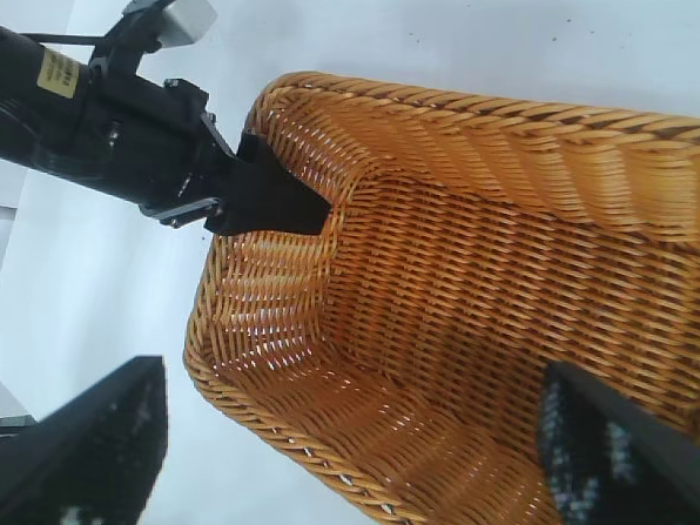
**From where this photo was taken, how far away is pixel column 228, row 277 in meters? No need to be exact. Reply in plain English.**
0.34m or so.

**I want to know how far pixel column 228, row 277 is from pixel column 538, row 347. (Unit: meters) No need to be exact. Reply in plain English.**
0.17m

**What distance is pixel column 538, row 347 from the camera at in meters? No need to be exact. Reply in plain English.**
Roughly 0.30m.

**Work out whether pixel column 372, row 383 or pixel column 619, row 456 is the more distant one. Reply in plain English.**
Pixel column 372, row 383 lies farther out.

**For pixel column 208, row 462 and pixel column 51, row 301, which is farther from the camera? Reply in plain English.**
My answer is pixel column 51, row 301.

